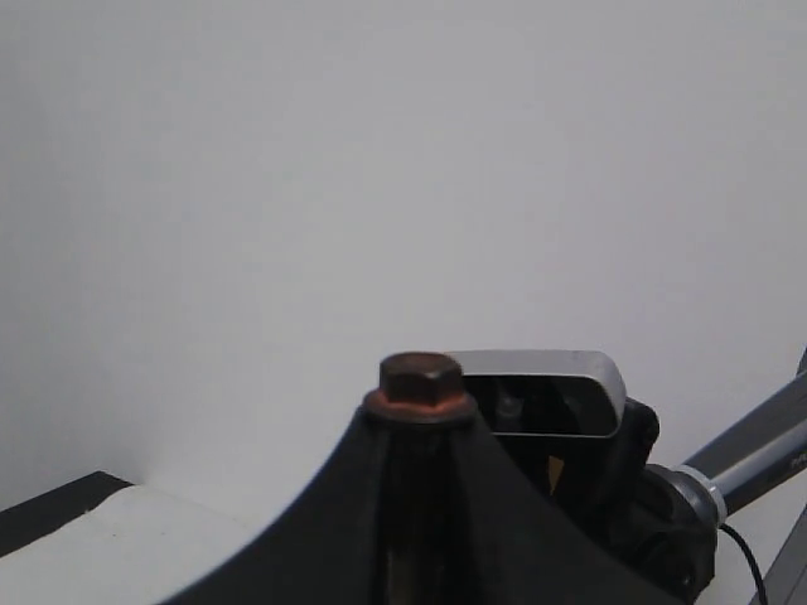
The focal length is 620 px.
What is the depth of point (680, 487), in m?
0.341
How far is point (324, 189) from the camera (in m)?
0.699
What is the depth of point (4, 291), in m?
0.849
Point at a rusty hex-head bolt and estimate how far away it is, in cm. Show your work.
Location: (426, 378)
Edges: (380, 379), (462, 379)
Size in the image = 462 - 380 = 82 px
Actual size ~ 1.4 cm
Distance from the camera = focal length * actual size / size in the image = 620 * 1.4 / 82 = 10.6 cm
